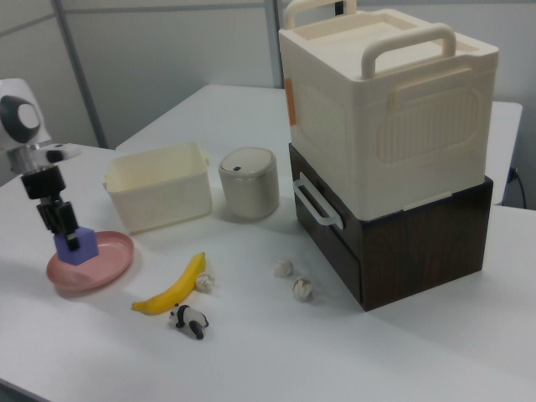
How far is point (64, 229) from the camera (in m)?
1.01
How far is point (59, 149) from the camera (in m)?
0.99
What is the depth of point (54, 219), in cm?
102.8
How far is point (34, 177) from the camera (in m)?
1.00
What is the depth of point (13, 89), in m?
0.96
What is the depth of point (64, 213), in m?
1.00
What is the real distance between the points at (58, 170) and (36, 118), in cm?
12.2
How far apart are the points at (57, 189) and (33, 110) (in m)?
0.17
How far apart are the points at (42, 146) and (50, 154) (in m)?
0.03
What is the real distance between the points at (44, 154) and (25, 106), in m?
0.10
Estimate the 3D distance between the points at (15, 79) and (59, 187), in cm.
22.0
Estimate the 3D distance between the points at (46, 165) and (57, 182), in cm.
4.0
